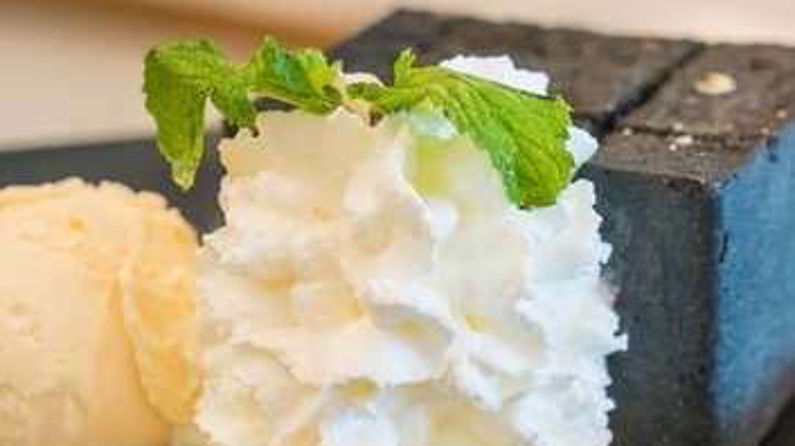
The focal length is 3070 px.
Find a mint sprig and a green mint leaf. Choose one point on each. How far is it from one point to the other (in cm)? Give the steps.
Mint sprig: pixel (325, 91), depth: about 43.9 cm
Green mint leaf: pixel (487, 125), depth: about 42.3 cm
Gap in the image plane: about 2.3 cm
Depth gap = 43.9 - 42.3 = 1.6 cm
Distance = sqrt(gap in the image plane^2 + depth gap^2) = sqrt(2.3^2 + 1.6^2) = 2.8 cm
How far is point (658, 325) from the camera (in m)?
0.47
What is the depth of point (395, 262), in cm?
43.1
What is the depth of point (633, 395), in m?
0.48
